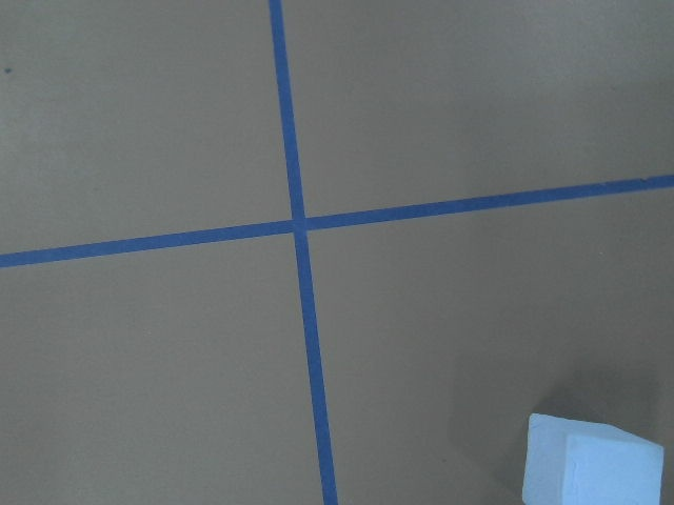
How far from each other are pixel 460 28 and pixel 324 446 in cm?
32.7

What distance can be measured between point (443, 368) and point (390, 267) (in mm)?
82

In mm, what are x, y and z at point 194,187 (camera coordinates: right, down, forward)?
(-106, -49, 362)

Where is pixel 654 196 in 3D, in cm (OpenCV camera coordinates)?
(23.6, -4.4, 36.3)

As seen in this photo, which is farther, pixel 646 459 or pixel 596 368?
pixel 596 368

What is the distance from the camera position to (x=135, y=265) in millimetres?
356

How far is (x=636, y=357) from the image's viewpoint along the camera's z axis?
0.350 metres

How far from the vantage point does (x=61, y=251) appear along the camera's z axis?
355 millimetres

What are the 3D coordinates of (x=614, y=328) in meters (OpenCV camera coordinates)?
(0.200, 0.054, 0.352)

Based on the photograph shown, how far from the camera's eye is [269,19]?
373 mm

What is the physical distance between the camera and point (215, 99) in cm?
36.9

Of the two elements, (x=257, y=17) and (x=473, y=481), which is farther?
(x=257, y=17)

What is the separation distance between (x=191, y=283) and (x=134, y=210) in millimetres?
69

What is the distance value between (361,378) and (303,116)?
19.8 centimetres

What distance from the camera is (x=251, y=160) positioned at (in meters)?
0.364

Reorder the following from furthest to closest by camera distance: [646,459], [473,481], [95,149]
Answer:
[95,149] > [473,481] > [646,459]

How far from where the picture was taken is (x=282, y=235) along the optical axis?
1.176 feet

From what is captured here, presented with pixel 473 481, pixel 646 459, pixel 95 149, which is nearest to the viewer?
pixel 646 459

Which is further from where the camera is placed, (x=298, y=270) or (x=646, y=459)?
(x=298, y=270)

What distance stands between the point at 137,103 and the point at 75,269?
0.132m

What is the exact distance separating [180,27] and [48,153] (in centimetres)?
13.7

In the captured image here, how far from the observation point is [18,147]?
362 mm

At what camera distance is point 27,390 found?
346mm
